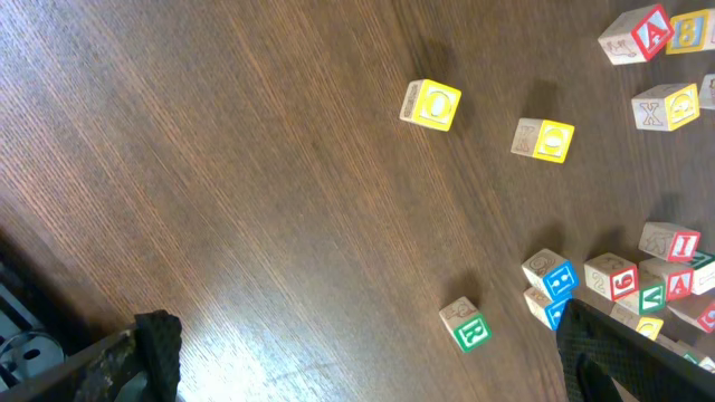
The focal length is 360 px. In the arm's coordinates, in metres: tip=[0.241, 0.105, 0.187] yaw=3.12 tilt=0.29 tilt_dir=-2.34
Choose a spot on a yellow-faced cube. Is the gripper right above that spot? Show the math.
Yellow-faced cube: pixel (430, 102)
Where the gripper would land: (306, 183)
Offset right in the image ≈ 0.088 m
Offset up in the image ≈ 0.062 m
Image right, in the arm's axes = (cos(yaw), sin(yaw)) = (cos(3.12), sin(3.12)) = (-1.000, 0.022)
Image up, in the arm's axes = (-sin(yaw), cos(yaw)) = (-0.022, -1.000)
Move = offset right × image right + offset up × image up = 0.088 × (-1.000, 0.022) + 0.062 × (-0.022, -1.000) = (-0.089, -0.060) m
Target = tip + move = (0.241, 0.105) + (-0.089, -0.060) = (0.152, 0.045) m
Length of the move = √((-0.089)² + (-0.060)²) = 0.107 m
Lined up (within 0.02 m)? 0.107 ≥ 0.02, so no
